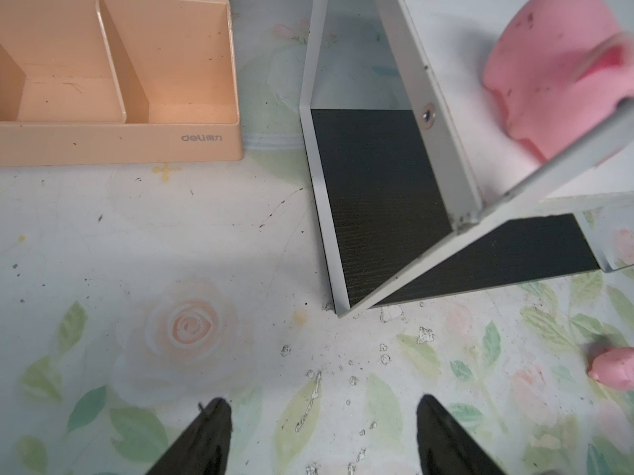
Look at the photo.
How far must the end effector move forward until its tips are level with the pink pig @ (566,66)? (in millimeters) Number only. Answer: 18
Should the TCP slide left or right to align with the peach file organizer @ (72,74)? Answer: left
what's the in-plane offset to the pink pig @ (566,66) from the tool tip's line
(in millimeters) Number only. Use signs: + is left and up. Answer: -60, +93
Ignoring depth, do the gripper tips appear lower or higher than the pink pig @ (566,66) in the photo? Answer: lower
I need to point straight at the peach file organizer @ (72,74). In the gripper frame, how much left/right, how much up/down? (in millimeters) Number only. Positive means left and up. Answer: +196, +97
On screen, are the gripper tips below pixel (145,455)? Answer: no
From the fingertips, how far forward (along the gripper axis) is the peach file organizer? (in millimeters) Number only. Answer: 192
